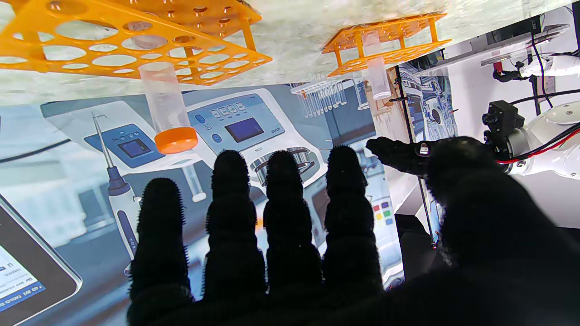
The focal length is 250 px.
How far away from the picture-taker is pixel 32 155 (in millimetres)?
458

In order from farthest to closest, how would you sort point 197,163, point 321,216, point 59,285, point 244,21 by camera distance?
point 321,216 > point 197,163 > point 59,285 > point 244,21

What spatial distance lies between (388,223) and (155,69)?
1.472 m

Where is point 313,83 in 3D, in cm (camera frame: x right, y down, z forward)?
(11.7, -37.4, 116.0)

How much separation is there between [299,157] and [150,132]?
21.42 inches

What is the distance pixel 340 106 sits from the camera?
4.214ft

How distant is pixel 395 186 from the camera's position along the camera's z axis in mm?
1798

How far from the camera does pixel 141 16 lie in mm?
142

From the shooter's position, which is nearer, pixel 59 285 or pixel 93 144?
pixel 59 285

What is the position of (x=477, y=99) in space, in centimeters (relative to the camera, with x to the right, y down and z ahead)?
(264.8, -90.1, 342.9)

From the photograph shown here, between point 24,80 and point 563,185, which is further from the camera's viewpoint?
point 563,185

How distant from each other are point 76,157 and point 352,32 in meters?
0.585

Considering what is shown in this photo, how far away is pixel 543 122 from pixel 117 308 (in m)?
0.821

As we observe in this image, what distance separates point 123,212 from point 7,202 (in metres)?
0.179

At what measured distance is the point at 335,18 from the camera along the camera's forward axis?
35.1 cm

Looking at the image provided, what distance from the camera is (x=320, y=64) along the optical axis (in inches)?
24.62

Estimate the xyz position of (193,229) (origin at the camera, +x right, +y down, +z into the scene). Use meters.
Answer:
(-0.243, 0.170, 0.635)

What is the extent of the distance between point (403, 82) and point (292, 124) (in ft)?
3.334

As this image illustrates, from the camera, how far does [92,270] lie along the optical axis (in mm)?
491

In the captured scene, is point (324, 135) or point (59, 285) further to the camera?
point (324, 135)

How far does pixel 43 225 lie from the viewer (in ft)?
1.490

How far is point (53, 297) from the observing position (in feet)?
1.474

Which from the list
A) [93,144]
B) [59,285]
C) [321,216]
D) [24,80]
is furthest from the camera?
[321,216]
